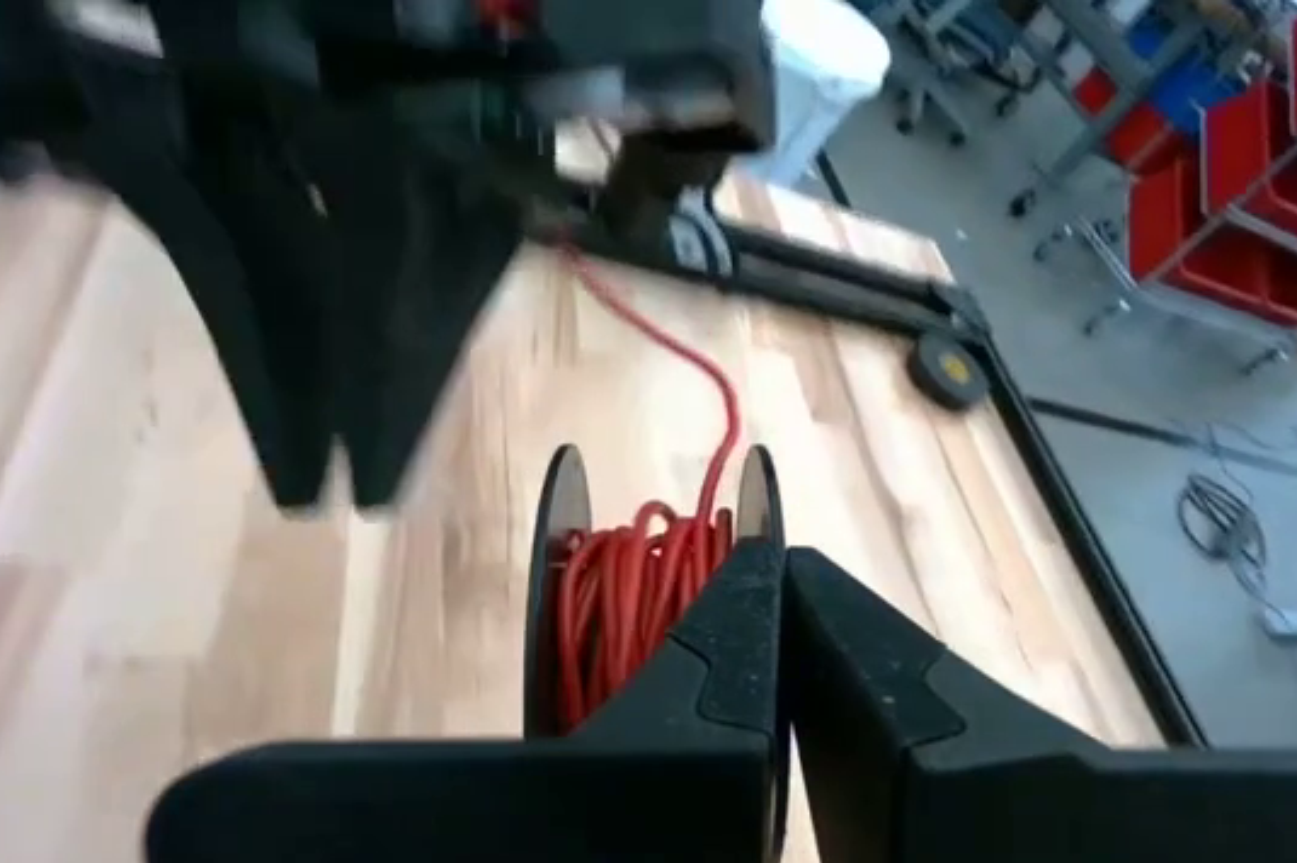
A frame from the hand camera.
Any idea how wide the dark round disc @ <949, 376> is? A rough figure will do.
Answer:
Approx. 7 cm
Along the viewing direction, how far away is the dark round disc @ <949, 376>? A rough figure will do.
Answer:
Approx. 68 cm
